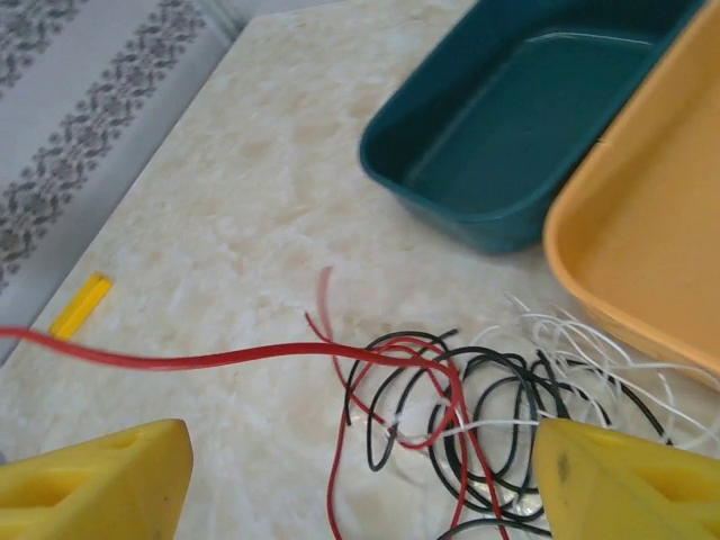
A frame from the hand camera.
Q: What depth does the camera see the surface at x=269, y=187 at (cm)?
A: 49.0 centimeters
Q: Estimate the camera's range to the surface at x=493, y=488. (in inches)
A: 9.7 inches
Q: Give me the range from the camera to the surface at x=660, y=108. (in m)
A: 0.272 meters
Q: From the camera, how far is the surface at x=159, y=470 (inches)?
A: 3.1 inches
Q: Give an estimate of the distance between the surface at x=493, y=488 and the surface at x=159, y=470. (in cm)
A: 21.7 centimeters
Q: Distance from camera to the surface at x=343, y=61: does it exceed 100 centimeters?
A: nope
